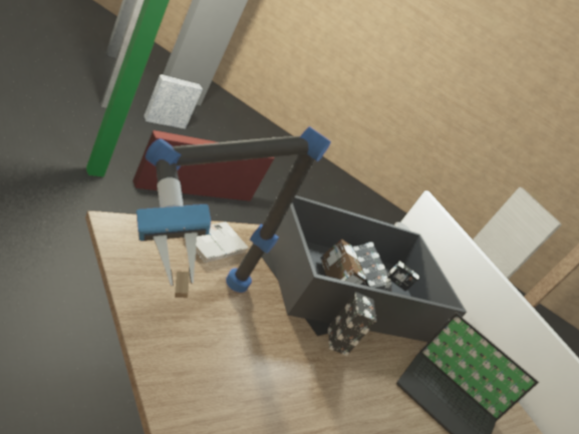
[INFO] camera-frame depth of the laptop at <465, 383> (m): 1.71
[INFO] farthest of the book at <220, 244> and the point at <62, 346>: point at <62, 346>
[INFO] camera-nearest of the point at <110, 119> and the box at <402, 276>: box at <402, 276>
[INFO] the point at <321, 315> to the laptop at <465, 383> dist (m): 0.52
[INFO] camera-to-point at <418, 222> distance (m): 2.25
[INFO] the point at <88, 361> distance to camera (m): 2.06
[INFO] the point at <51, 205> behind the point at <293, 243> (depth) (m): 0.93
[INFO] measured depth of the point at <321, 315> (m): 1.64
